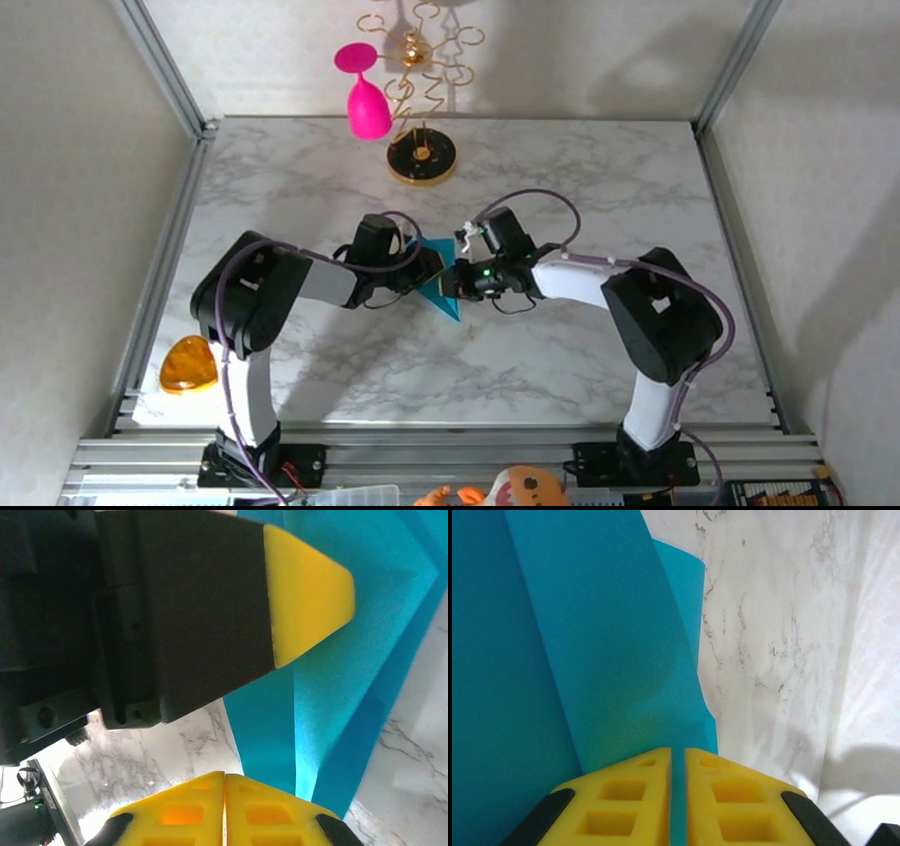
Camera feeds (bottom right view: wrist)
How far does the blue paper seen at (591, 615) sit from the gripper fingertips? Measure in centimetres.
6 centimetres in a straight line.
